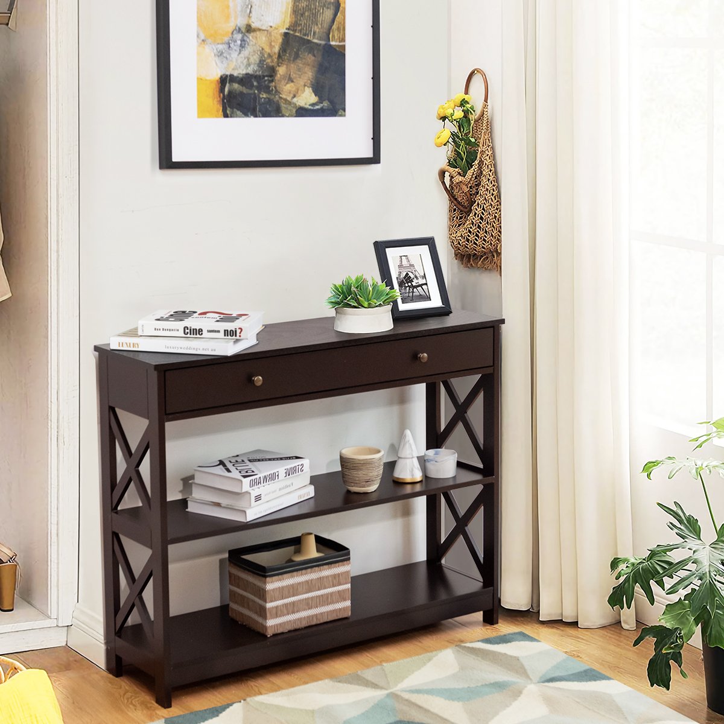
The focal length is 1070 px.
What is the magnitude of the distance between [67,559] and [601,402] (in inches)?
60.5

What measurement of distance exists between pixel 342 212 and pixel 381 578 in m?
1.10

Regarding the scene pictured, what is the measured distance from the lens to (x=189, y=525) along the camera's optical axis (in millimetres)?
2684

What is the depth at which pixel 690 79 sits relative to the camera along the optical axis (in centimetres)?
284

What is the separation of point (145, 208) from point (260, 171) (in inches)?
13.7

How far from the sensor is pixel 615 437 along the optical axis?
3.03 m

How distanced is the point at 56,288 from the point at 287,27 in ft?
3.09

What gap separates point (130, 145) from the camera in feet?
9.03

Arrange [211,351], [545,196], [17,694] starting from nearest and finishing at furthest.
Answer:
[17,694] < [211,351] < [545,196]

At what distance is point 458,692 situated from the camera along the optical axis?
269 cm

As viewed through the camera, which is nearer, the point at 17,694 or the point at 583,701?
the point at 17,694

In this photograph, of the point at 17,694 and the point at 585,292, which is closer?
the point at 17,694

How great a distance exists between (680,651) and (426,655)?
67 cm

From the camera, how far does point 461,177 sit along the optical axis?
10.4 ft

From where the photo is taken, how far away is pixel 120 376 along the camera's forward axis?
8.72 ft

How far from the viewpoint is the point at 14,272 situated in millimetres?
3004

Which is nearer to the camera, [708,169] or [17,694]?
[17,694]

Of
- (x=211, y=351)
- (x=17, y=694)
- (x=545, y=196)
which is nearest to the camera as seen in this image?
(x=17, y=694)

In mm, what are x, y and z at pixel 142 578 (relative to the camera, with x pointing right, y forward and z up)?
(-550, 2680, -541)

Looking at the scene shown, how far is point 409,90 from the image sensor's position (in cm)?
318

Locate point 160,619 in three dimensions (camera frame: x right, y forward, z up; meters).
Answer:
(-0.49, 2.59, -0.62)

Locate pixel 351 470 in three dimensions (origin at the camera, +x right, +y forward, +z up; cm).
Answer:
(-3, 294, -30)

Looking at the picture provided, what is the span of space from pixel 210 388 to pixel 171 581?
0.66m
